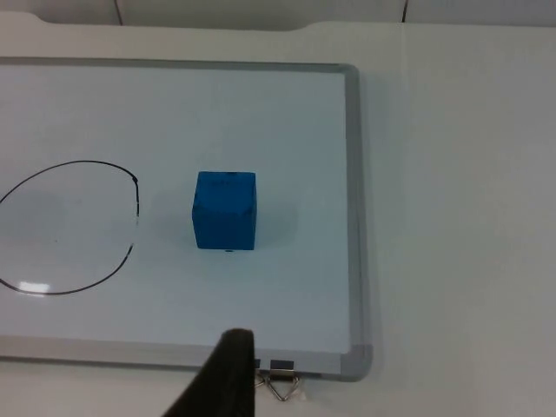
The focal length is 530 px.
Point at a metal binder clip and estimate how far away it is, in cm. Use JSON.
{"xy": [281, 368], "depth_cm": 39.5}
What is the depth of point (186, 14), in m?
0.74
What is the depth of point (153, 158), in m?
0.54
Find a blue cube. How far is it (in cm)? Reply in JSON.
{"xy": [224, 204], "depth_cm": 42.9}
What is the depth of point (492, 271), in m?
0.45
